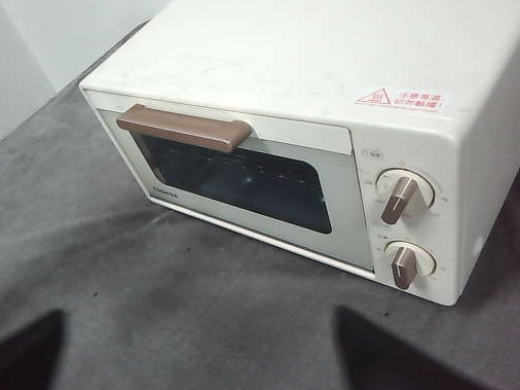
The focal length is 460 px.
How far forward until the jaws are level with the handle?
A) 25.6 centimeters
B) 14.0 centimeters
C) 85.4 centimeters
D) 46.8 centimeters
A)
